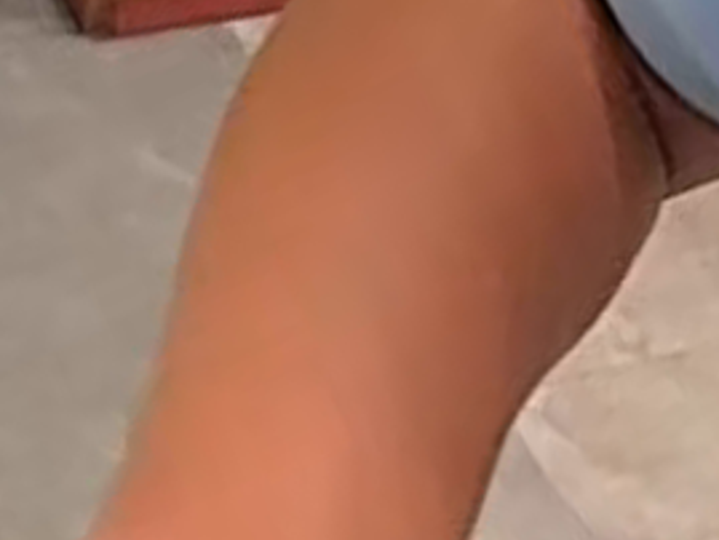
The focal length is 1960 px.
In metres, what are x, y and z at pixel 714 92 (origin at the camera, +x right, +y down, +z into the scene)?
(0.069, -0.035, 0.401)

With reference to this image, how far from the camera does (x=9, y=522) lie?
1.911 meters

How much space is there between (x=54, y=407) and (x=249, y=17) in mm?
984

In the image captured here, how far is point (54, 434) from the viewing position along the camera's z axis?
2.116 metres

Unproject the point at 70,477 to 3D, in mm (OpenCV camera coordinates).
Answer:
(-303, 218, 2044)

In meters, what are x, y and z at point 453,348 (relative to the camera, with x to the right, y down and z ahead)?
(0.017, 0.015, 0.376)

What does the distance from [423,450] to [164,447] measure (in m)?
0.046

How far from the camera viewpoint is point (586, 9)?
0.415m

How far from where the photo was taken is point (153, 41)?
2875 mm

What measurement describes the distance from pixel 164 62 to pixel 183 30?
2.20 inches

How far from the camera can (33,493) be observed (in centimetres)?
198.5

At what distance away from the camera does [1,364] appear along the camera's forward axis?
87.01 inches

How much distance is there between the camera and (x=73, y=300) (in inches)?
92.56

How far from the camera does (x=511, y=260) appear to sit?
391 millimetres

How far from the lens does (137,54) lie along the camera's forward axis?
2.862 metres
